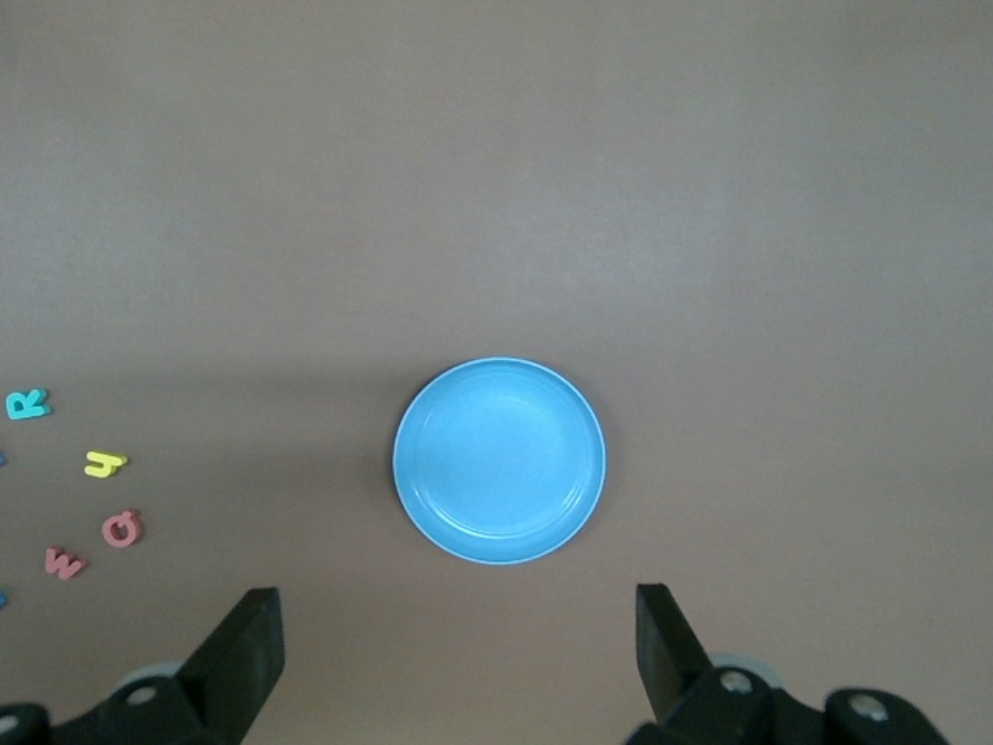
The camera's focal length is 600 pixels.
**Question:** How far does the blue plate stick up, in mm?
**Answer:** 18 mm.

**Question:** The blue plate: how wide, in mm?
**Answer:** 197 mm.

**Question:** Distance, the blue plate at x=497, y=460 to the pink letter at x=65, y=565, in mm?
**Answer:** 435 mm.

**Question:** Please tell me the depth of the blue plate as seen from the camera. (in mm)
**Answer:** 576 mm.

